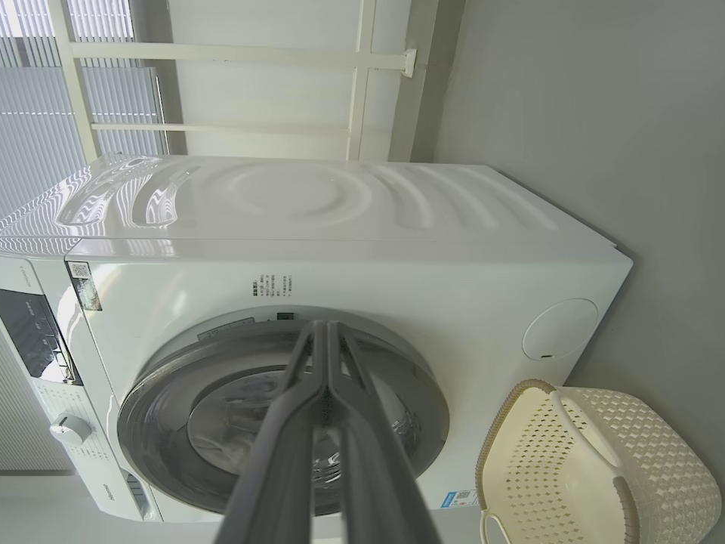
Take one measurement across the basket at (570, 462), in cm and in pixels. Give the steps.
Real size ≈ 26.9 cm
Opposite edges: (478, 462), (701, 462)
Apparent size = 701 - 478 = 223 px
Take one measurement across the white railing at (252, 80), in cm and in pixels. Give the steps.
Real size ≈ 78.0 cm
Opposite edges: (64, 80), (367, 80)
Apparent size = 367 - 64 = 303 px
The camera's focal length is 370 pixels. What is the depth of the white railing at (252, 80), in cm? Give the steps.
Distance from the camera = focal length × real size / apparent size = 370 × 78.0 / 303 = 95.2 cm
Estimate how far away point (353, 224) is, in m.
0.473
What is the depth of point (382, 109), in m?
1.110
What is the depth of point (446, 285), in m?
0.424
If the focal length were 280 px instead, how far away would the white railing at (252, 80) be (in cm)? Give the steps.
Distance from the camera = focal length × real size / apparent size = 280 × 78.0 / 303 = 72.1 cm
